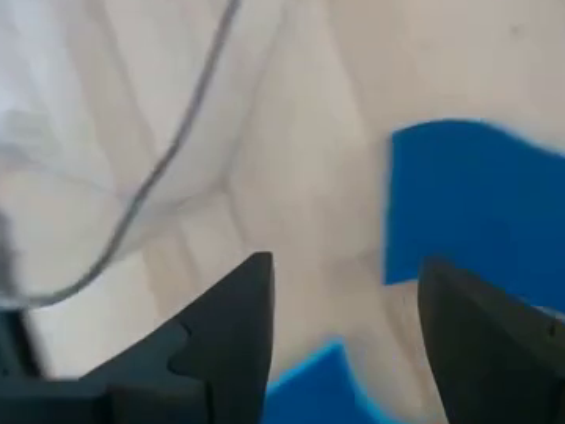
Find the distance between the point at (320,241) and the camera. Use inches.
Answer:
Approx. 8.9 inches.
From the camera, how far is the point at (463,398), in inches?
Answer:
Approx. 3.4 inches.
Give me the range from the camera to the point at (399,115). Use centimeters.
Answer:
Approx. 21.7 centimeters.
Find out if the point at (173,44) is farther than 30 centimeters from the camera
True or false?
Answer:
False.
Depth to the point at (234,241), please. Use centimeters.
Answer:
Approx. 23.5 centimeters.
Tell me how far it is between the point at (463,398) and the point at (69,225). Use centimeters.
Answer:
Approx. 21.3 centimeters.
